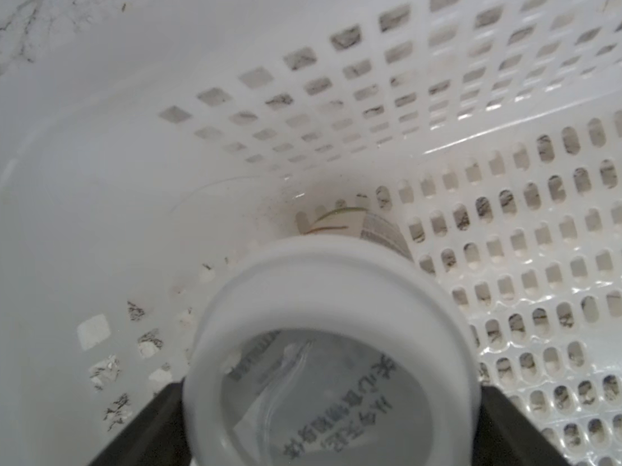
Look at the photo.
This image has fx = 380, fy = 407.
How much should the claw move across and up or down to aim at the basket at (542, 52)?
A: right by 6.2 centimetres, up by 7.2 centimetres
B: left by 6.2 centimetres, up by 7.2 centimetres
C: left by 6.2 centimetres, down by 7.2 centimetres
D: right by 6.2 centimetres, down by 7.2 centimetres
A

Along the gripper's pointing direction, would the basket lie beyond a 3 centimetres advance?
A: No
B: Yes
B

